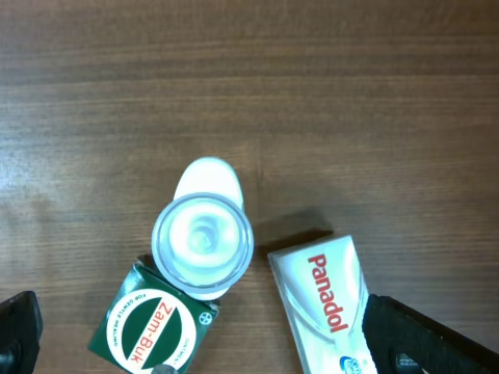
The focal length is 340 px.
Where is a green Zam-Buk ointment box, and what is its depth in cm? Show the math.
Position in the image: (155, 325)
Edge pixels: (113, 301), (196, 348)
Apparent span = sqrt((196 - 113)**2 + (348 - 301)**2) = 95 px
True span ~ 5.9 cm
Depth = focal length * true span / apparent span = 340 * 5.9 / 95 = 21.1 cm
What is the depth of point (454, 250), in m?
0.23
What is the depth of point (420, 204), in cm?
23.7
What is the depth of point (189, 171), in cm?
14.4
